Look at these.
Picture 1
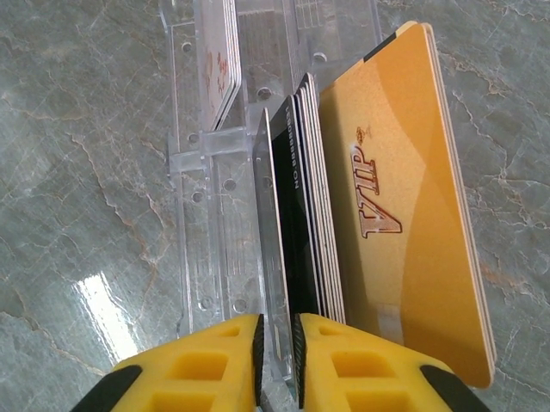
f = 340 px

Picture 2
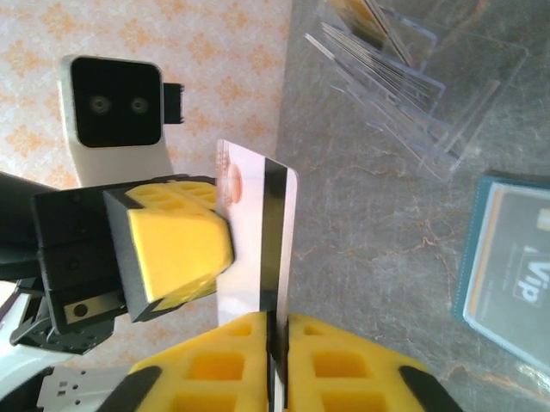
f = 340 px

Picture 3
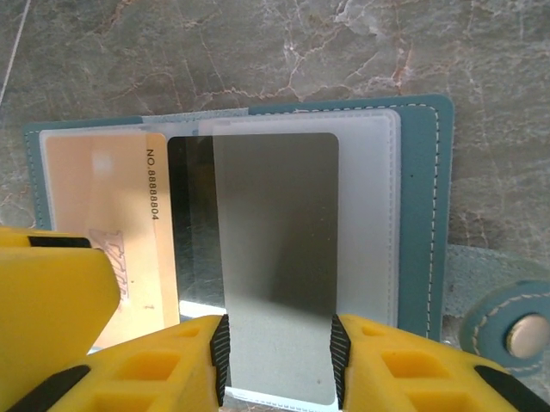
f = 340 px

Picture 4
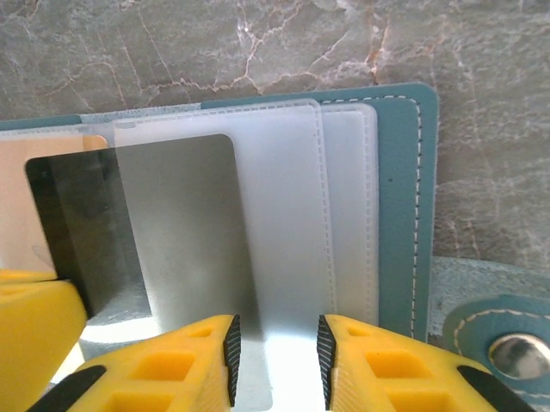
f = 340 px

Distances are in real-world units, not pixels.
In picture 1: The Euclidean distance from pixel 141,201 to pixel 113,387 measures 16.1cm.
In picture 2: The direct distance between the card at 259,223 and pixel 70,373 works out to 46.2cm.
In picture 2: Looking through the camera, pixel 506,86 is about 21.4cm away.
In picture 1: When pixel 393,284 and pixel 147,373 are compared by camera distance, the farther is pixel 393,284.
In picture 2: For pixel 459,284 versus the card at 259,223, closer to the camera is the card at 259,223.
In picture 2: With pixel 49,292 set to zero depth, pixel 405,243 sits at 15.1cm.
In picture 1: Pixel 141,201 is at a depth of 20.5cm.
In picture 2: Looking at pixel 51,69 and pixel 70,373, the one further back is pixel 51,69.
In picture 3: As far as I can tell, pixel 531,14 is 8.1cm from the camera.
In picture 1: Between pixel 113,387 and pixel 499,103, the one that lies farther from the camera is pixel 499,103.
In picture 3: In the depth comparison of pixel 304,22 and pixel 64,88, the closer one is pixel 304,22.
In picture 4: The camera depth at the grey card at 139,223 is 9.4cm.
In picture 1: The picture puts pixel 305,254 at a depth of 10.1cm.
